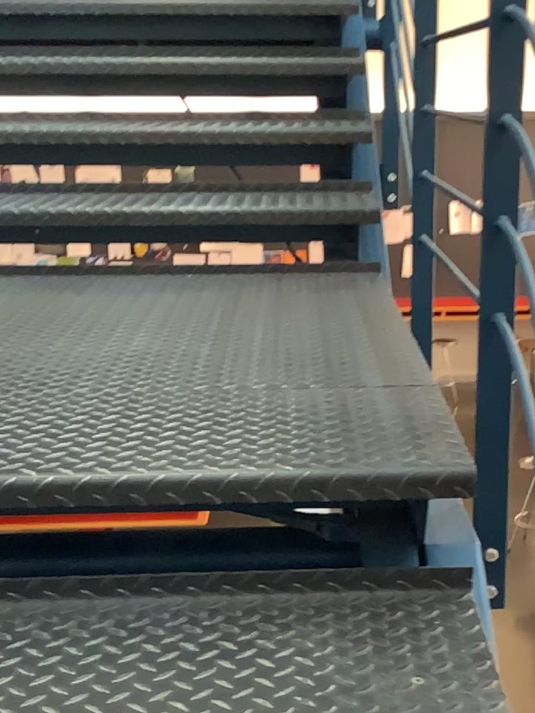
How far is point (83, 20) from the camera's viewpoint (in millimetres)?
3738

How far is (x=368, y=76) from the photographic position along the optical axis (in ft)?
11.1

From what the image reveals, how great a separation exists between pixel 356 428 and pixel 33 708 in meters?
0.59

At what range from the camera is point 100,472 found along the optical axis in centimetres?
146

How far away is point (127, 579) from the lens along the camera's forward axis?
149 cm

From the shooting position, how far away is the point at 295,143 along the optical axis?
131 inches

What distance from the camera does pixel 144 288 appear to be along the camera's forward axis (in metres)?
2.67

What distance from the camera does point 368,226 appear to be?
10.0 feet

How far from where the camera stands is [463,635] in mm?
1342

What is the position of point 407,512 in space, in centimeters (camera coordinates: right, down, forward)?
(19, 21, 158)

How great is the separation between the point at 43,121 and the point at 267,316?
4.48 feet

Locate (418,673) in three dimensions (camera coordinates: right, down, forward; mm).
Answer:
(163, 345, 1261)

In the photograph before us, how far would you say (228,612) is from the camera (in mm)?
1417

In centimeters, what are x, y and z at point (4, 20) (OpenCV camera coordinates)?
(-79, -101, 374)
